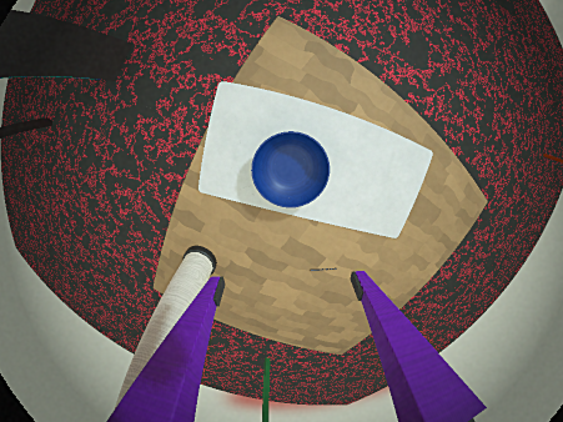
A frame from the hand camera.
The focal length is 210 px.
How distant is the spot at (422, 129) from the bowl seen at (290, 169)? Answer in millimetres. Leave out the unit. 320
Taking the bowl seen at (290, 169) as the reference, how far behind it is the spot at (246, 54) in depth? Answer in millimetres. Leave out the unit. 590
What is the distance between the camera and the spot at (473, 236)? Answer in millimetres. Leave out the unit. 1538
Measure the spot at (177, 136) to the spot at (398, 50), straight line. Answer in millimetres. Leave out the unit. 1583
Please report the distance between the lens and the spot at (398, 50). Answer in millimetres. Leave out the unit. 945
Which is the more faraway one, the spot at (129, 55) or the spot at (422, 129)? spot at (129, 55)
